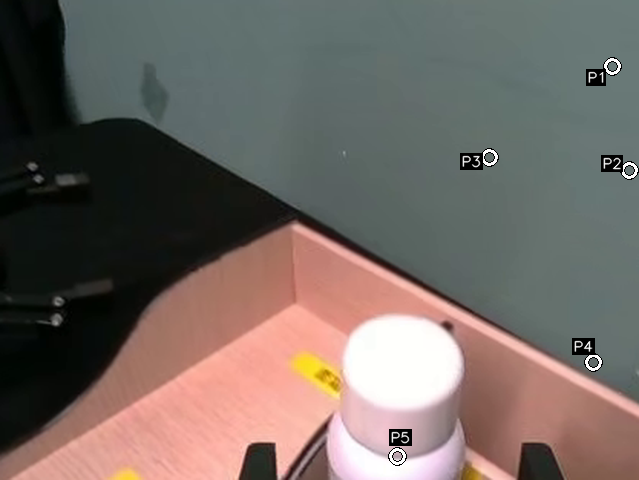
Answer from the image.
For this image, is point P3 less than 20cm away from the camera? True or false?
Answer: false
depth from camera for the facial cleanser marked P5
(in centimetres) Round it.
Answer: 17cm
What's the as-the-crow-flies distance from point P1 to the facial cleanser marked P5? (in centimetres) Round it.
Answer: 27cm
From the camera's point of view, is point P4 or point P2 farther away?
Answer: point P4
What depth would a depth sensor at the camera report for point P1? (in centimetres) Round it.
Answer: 33cm
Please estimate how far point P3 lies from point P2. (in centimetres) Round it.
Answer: 10cm
